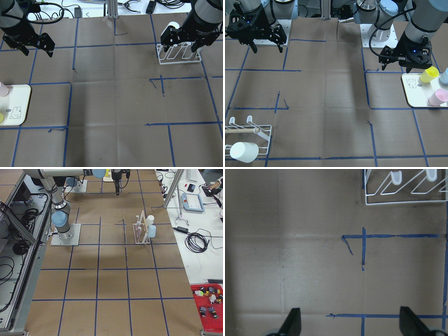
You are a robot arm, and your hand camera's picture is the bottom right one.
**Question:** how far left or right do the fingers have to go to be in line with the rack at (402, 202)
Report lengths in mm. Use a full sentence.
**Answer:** The lateral shift required before the jaws line up with the rack at (402, 202) is 172 mm right.

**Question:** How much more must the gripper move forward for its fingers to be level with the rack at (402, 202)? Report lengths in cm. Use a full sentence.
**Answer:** Ignoring sideways offset, the rack at (402, 202) is ahead of the fingertips along the approach axis by 32.0 cm.

